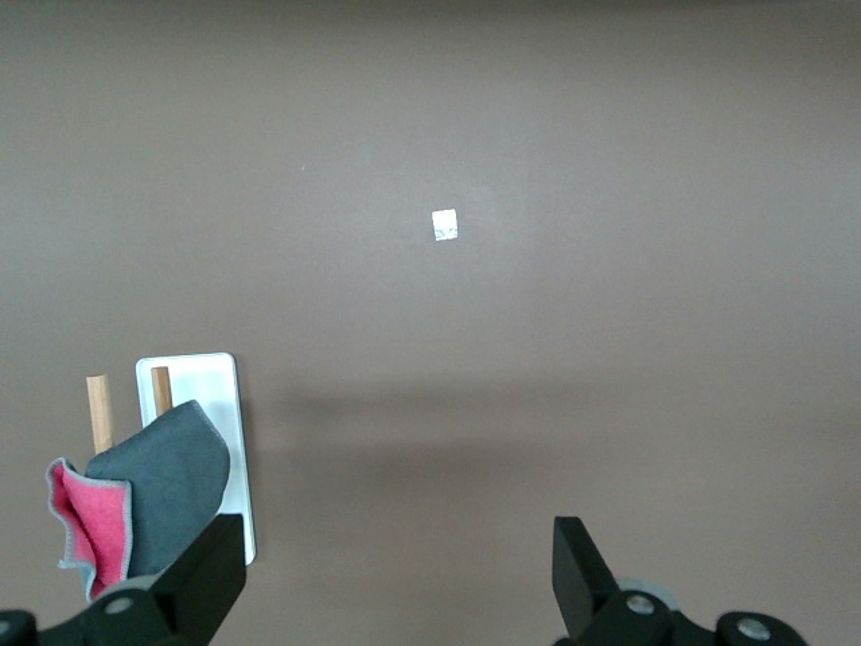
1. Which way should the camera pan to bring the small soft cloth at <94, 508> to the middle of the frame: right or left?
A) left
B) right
A)
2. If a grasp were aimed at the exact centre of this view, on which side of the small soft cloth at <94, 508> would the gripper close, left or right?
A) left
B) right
B)
